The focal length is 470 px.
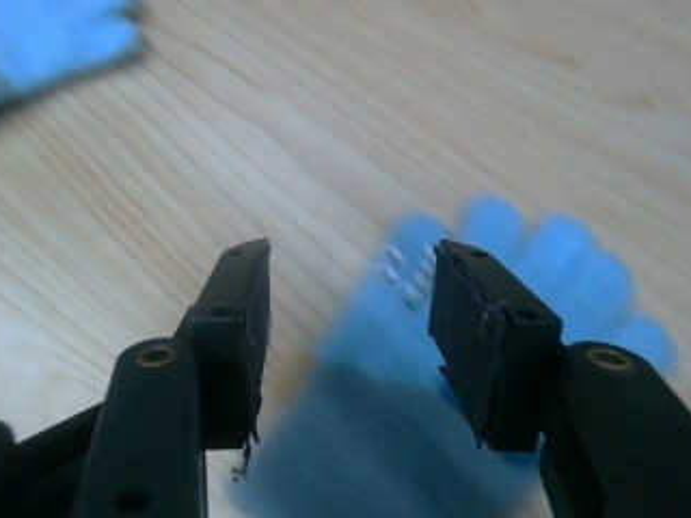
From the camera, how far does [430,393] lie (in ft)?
0.439

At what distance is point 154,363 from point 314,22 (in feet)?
0.600

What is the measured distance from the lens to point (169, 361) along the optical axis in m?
0.065

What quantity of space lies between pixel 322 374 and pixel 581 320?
80mm

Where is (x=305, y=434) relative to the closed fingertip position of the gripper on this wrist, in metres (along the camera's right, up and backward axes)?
(-0.010, -0.042, -0.017)

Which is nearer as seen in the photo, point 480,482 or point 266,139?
point 480,482

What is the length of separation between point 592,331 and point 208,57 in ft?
0.577

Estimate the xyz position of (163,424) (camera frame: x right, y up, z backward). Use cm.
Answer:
(-2.2, -2.0, -5.4)

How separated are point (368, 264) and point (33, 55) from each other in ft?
0.519

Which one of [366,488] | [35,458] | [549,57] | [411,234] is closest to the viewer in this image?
[35,458]

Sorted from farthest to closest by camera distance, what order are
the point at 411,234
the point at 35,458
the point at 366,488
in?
the point at 411,234 > the point at 366,488 > the point at 35,458

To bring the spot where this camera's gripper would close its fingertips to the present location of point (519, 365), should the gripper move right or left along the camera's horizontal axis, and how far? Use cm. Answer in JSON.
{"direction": "right", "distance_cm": 2.7}

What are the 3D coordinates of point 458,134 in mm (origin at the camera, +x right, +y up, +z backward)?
(43, 48, -184)

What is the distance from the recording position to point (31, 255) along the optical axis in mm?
155

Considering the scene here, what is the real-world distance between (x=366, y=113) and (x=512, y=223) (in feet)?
0.229

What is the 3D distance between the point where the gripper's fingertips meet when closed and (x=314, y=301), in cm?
4.4

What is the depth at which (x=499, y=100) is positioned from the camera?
0.630 feet

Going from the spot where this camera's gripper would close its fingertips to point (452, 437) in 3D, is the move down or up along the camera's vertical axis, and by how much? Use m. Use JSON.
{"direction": "down", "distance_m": 0.042}

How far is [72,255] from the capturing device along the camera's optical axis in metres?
0.156

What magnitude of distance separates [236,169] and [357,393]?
0.093 m

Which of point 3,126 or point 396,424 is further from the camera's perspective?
point 3,126

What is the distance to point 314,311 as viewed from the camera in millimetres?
154

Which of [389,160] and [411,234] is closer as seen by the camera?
[411,234]

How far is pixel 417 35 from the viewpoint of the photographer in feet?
0.668

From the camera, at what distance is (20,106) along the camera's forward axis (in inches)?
7.04

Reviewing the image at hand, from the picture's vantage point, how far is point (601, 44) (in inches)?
8.11

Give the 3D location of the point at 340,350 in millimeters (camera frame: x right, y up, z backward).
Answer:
(-2, -27, -139)
